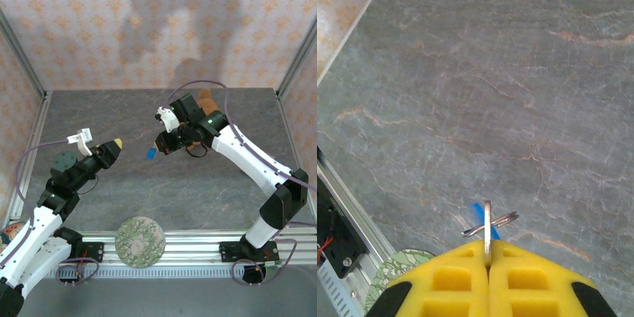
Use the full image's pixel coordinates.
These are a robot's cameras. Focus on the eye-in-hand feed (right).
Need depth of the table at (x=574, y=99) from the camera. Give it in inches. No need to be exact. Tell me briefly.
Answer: The table at (x=574, y=99) is at a depth of 12in.
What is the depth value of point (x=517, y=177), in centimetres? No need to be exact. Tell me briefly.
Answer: In camera coordinates, point (x=517, y=177) has a depth of 33cm.
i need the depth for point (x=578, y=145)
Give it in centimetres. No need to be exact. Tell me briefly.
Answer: In this image, the depth of point (x=578, y=145) is roughly 30cm.
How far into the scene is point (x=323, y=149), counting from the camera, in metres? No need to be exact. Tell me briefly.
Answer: From the lens, point (x=323, y=149) is about 0.51m away.
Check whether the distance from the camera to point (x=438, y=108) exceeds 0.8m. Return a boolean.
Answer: false
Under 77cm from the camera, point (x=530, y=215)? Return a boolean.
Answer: true
